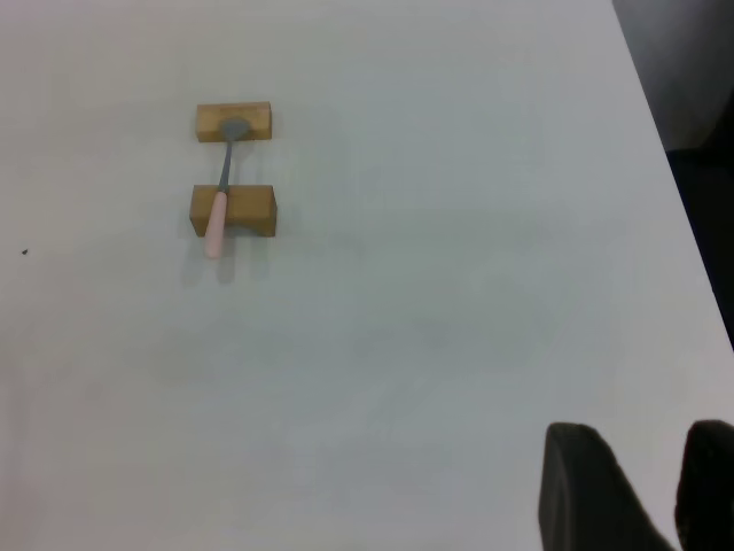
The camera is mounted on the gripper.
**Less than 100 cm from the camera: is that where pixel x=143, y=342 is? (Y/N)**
Y.

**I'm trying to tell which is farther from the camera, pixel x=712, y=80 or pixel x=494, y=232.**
Pixel x=712, y=80.

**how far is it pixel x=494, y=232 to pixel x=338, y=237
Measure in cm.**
12.4 cm.

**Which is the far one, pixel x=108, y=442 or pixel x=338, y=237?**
Pixel x=338, y=237.

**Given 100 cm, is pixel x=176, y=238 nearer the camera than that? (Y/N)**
Y.

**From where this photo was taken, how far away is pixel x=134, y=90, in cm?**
62.5 cm.

